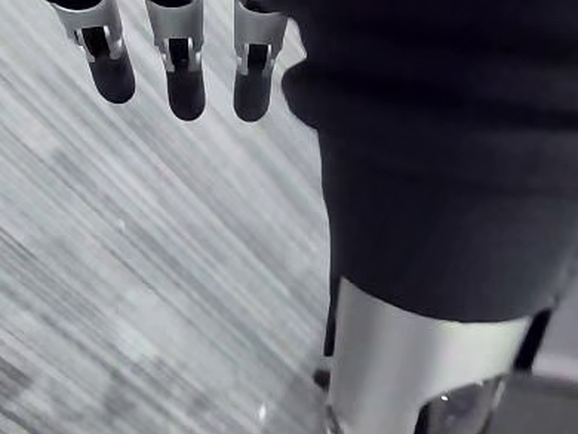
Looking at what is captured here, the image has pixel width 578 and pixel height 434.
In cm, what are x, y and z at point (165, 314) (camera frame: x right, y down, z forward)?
(-17.6, 13.7, 64.1)

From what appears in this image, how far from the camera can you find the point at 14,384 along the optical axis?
53.9 cm

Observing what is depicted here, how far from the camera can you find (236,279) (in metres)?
0.707

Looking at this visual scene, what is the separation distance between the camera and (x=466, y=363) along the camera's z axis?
7.1cm

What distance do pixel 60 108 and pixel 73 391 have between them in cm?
36.5

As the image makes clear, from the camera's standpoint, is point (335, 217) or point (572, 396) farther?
point (572, 396)

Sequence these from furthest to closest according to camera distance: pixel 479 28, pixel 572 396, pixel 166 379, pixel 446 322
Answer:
pixel 166 379
pixel 572 396
pixel 446 322
pixel 479 28

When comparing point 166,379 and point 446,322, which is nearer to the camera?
point 446,322

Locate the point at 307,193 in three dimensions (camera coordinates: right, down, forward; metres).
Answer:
(0.032, -0.044, 0.791)

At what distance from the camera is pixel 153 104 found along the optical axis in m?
0.645

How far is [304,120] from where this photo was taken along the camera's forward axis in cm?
6.3

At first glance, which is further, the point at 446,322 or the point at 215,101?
the point at 215,101

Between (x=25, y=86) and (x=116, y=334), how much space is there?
13.61 inches

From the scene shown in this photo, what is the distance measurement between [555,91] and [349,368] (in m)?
0.056

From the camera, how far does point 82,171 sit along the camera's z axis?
0.589 meters

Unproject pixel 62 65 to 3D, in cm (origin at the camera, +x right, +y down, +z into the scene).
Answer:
(-30.7, -20.5, 58.0)

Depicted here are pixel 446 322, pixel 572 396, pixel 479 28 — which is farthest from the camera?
pixel 572 396

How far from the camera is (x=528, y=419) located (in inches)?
19.26

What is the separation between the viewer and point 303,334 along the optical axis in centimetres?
76.9

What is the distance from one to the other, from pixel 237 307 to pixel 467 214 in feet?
2.205

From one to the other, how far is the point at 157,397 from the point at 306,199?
383mm

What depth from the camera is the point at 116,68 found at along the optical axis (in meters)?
0.148

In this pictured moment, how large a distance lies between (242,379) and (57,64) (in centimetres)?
52.8
